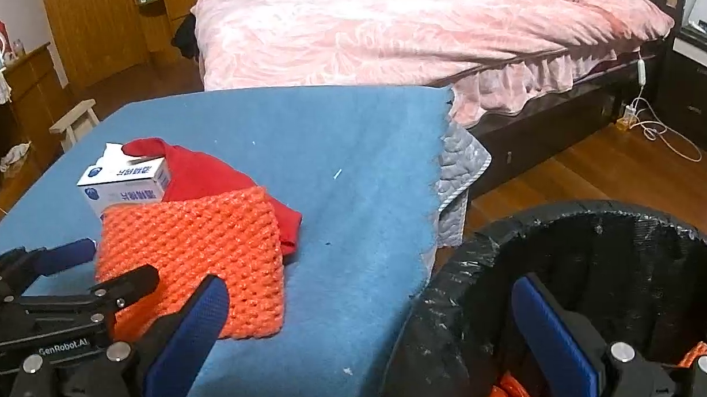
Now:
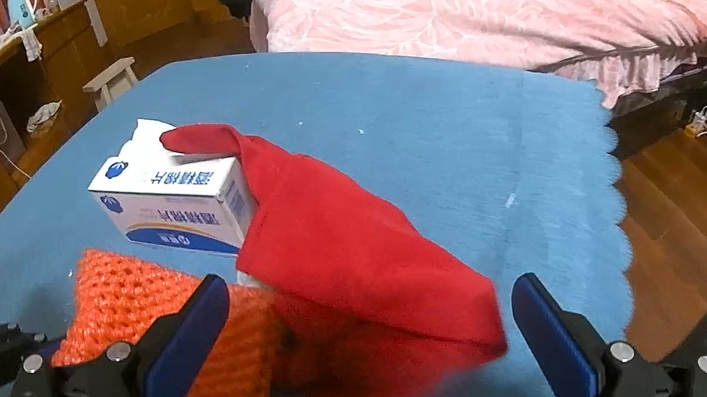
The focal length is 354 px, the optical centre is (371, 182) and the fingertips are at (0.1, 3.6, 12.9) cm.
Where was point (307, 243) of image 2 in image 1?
[194, 195]
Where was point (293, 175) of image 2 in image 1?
[192, 163]
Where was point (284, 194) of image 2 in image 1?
[186, 173]
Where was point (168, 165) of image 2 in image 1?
[126, 166]
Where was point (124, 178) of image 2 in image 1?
[100, 175]
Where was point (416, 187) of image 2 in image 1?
[283, 174]
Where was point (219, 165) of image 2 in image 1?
[155, 162]
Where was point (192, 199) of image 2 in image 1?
[140, 182]
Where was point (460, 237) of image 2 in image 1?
[303, 200]
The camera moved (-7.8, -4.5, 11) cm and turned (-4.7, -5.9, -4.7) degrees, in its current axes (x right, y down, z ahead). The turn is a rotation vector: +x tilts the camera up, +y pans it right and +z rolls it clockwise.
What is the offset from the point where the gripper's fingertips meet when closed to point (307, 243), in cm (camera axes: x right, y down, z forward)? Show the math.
Same point in image 1: (194, 195)
Lens distortion: noticeable, but triangulation still works here
Without the rotation = (194, 195) rotated by (4.7, 5.9, 4.7) degrees = (238, 154)
Shift in y = 154 - 243 = -89 px
Pixels from centre = 154 - 182 = -28 px
Depth = (focal length * move down - pixels from centre * move ahead) / shift = (354 * (-4.5) - (-28) * 11) / (-89) = (-1593 - (-308)) / (-89) = -1285 / (-89) = 14.4 cm
Right of the camera = (x - centre x) * depth / focal length = (307 - 371) * 14.4 / 354 = -2.6 cm
Down from the camera = (y - centre y) * depth / focal length = (243 - 182) * 14.4 / 354 = 2.5 cm
From the fingertips = (right, down, depth) - fingertips = (-2.6, 2.5, 14.4) - (0.1, 3.6, 12.9) = (-2.7, -1.1, 1.5) cm
If I closed now, would that point be between the fingertips? no
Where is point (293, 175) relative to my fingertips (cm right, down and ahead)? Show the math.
Same point in image 1: (192, 163)
Lens distortion: too large to triangulate
Depth by eye ≈ 15.4 cm
Right of the camera = (x - centre x) * depth / focal length = (293 - 371) * 15.4 / 354 = -3.4 cm
Down from the camera = (y - centre y) * depth / focal length = (175 - 182) * 15.4 / 354 = -0.3 cm
From the fingertips = (right, down, depth) - fingertips = (-3.4, -0.3, 15.4) - (0.1, 3.6, 12.9) = (-3.5, -3.9, 2.5) cm
If I closed now, would that point be between the fingertips? no
